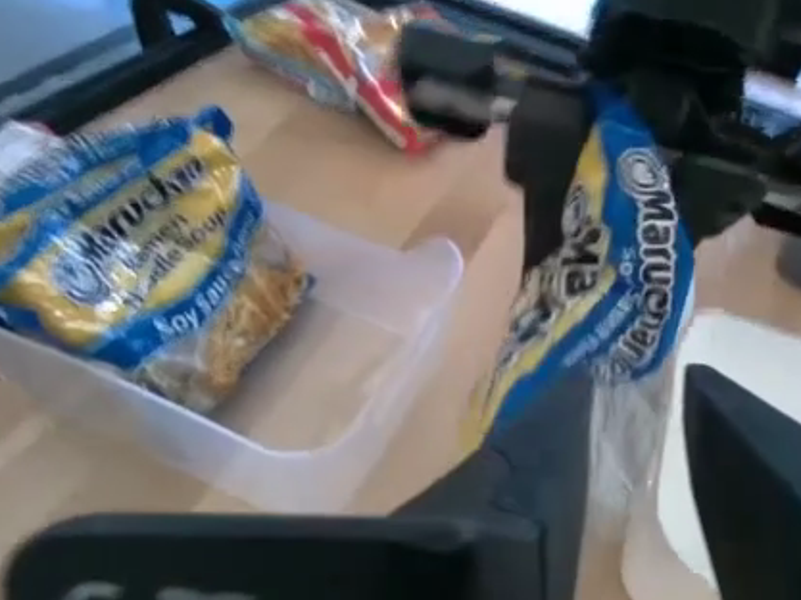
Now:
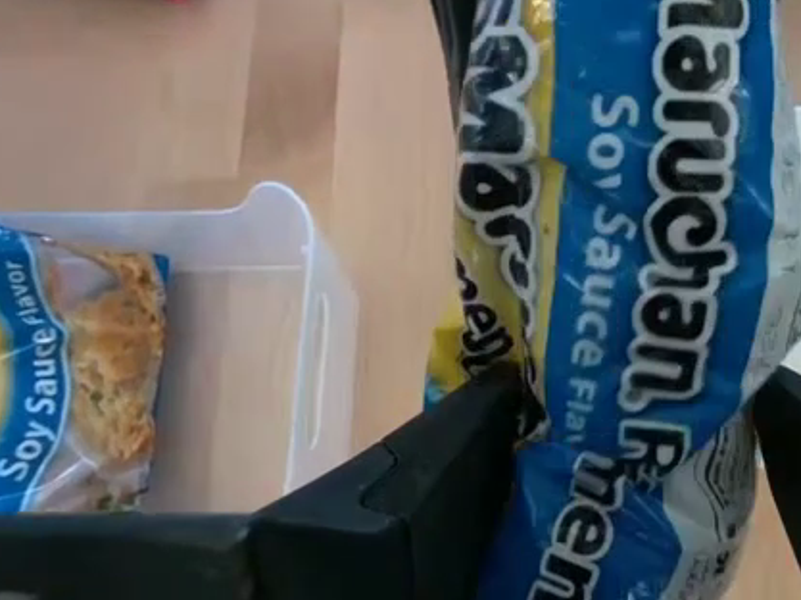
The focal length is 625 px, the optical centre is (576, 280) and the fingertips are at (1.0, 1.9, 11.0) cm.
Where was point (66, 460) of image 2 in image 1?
[189, 348]
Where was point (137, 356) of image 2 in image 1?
[263, 324]
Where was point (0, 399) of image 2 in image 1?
[189, 282]
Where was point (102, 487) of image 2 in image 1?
[186, 391]
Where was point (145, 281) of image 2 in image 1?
[297, 282]
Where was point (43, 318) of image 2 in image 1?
[241, 255]
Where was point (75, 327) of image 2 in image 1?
[251, 275]
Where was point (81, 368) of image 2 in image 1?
[235, 302]
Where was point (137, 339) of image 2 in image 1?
[272, 314]
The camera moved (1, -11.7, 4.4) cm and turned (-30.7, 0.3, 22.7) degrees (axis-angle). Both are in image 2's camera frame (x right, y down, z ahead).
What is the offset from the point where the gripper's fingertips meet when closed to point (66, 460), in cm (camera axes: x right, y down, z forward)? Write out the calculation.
Match in image 1: (189, 348)
Lens distortion: small
Without the rotation = (189, 348) rotated by (30.7, -0.3, -22.7) degrees = (166, 163)
Disparity in y = 163 - 460 = -297 px
Pixels from centre = 163 - 280 = -117 px
Depth = (focal length * move down - pixels from centre * move ahead) / disparity = (625 * (-11.7) - (-117) * 4.4) / (-297) = (-7312.5 - (-514.8)) / (-297) = -6797.7 / (-297) = 22.9 cm
Right of the camera: about -19.0 cm
Down from the camera: about 6.7 cm
Offset = (right, down, depth) - fingertips = (-19.0, 6.7, 22.9) - (1.0, 1.9, 11.0) = (-20.0, 4.8, 11.9) cm
If I closed now, would that point be between the fingertips? no
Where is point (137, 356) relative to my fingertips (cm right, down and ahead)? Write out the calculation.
Match in image 1: (263, 324)
Lens distortion: small
Without the rotation = (263, 324) rotated by (30.7, -0.3, -22.7) degrees = (216, 111)
Disparity in y = 111 - 356 = -245 px
Pixels from centre = 111 - 280 = -169 px
Depth = (focal length * move down - pixels from centre * move ahead) / disparity = (625 * (-11.7) - (-169) * 4.4) / (-245) = (-7312.5 - (-743.6)) / (-245) = -6568.9 / (-245) = 26.8 cm
Right of the camera: about -19.1 cm
Down from the camera: about 3.3 cm
Offset = (right, down, depth) - fingertips = (-19.1, 3.3, 26.8) - (1.0, 1.9, 11.0) = (-20.1, 1.4, 15.8) cm
If I closed now, would that point be between the fingertips? no
